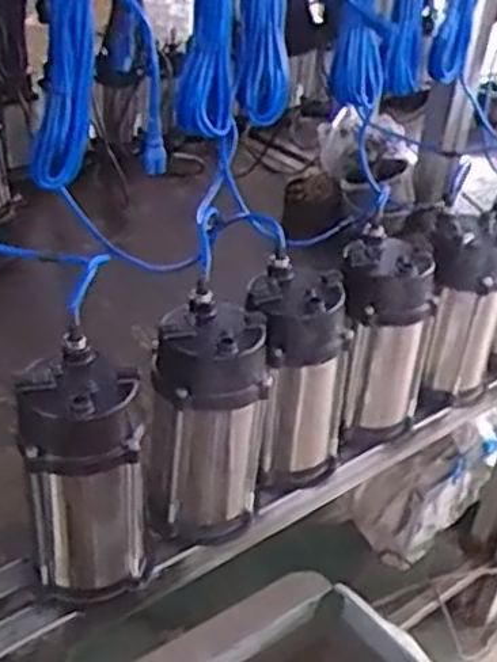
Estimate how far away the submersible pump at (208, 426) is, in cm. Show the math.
Opposite edges: (204, 279), (194, 542)
Real size ≈ 29.9 cm
Apparent size = sqrt((204 - 194)^2 + (542 - 279)^2) = 263 px
Focal length ≈ 860 px
Depth = focal length * real size / apparent size = 860 * 29.9 / 263 = 97.8 cm
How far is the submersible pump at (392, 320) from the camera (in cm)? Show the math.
Opposite edges: (376, 223), (376, 441)
Real size ≈ 28.8 cm
Apparent size = 441 - 223 = 218 px
Depth = focal length * real size / apparent size = 860 * 28.8 / 218 = 113.6 cm
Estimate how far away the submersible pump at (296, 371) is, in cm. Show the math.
Opposite edges: (284, 255), (303, 484)
Real size ≈ 28.1 cm
Apparent size = sqrt((303 - 284)^2 + (484 - 255)^2) = 230 px
Depth = focal length * real size / apparent size = 860 * 28.1 / 230 = 105.1 cm
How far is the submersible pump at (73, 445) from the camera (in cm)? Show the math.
Opposite edges: (73, 325), (92, 598)
Real size ≈ 28.1 cm
Apparent size = sqrt((92 - 73)^2 + (598 - 325)^2) = 274 px
Depth = focal length * real size / apparent size = 860 * 28.1 / 274 = 88.2 cm
